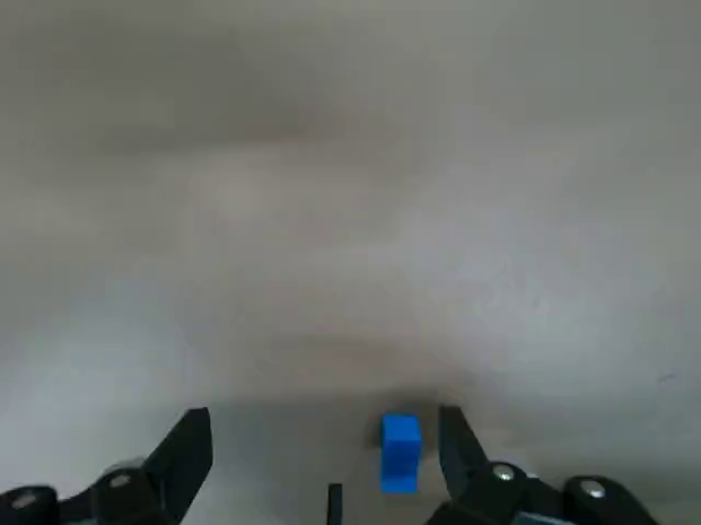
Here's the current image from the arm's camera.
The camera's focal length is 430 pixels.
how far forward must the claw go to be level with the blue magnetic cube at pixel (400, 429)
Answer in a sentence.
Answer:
In the gripper's forward direction, the gap from the tips to the blue magnetic cube at pixel (400, 429) measures 2.6 in.
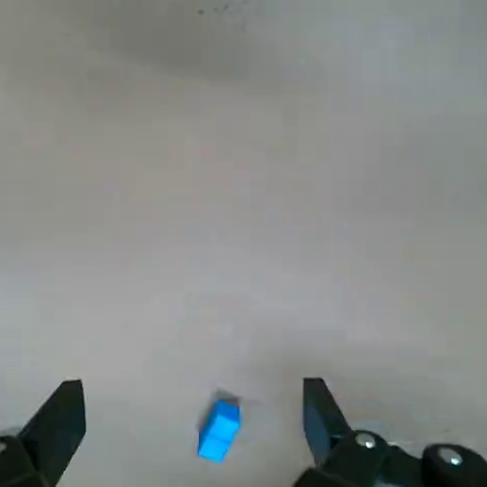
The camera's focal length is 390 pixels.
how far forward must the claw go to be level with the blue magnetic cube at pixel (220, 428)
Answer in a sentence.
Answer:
In the gripper's forward direction, the gap from the tips to the blue magnetic cube at pixel (220, 428) measures 5.2 in.
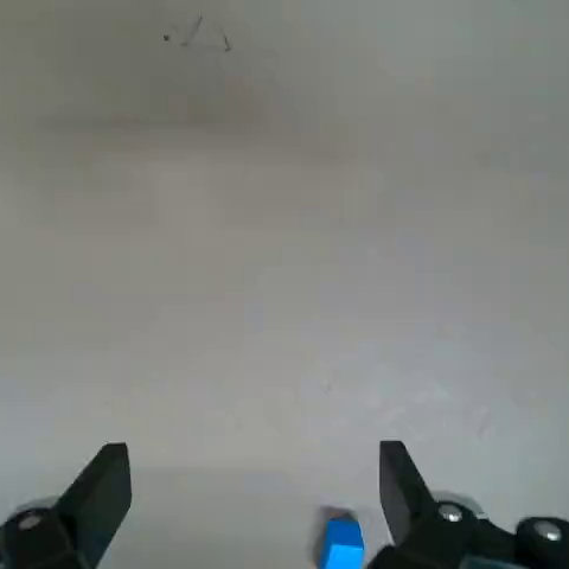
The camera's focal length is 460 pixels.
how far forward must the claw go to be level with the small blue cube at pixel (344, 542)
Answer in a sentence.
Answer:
In the gripper's forward direction, the gap from the tips to the small blue cube at pixel (344, 542) measures 3.8 in.
